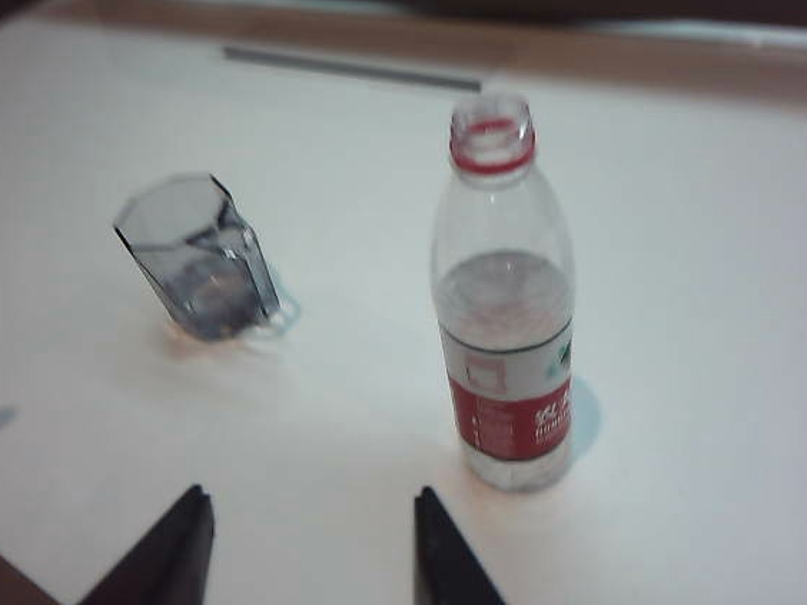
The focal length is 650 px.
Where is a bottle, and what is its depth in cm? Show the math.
Pixel: (504, 286)
Edges: (432, 292), (573, 292)
Span in pixels = 573 - 432 = 141 px
Actual span ≈ 6.0 cm
Depth = focal length * actual span / span in pixels = 650 * 6.0 / 141 = 27.7 cm
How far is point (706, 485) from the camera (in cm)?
35.5
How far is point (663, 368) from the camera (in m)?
0.411
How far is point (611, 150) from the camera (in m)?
0.572
